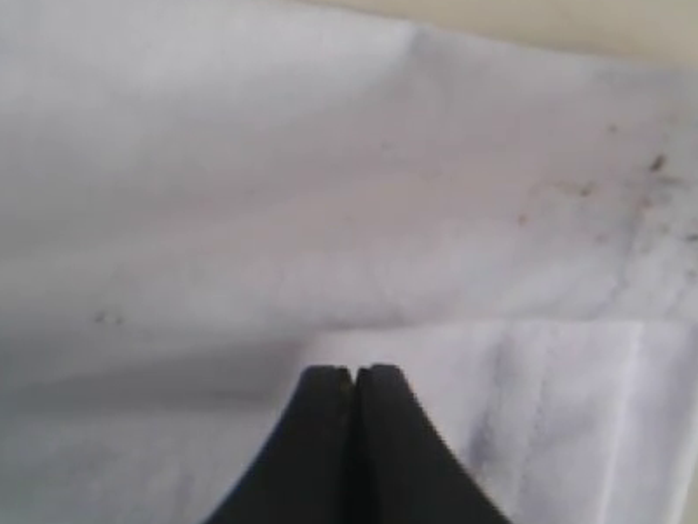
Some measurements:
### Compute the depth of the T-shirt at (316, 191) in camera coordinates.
about 5.5 inches

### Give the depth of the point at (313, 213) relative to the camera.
about 5.5 inches

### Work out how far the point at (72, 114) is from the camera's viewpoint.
about 5.7 inches

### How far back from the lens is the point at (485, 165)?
about 5.3 inches

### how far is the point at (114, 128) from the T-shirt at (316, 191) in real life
about 1.4 inches

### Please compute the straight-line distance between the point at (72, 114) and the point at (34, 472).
about 2.5 inches

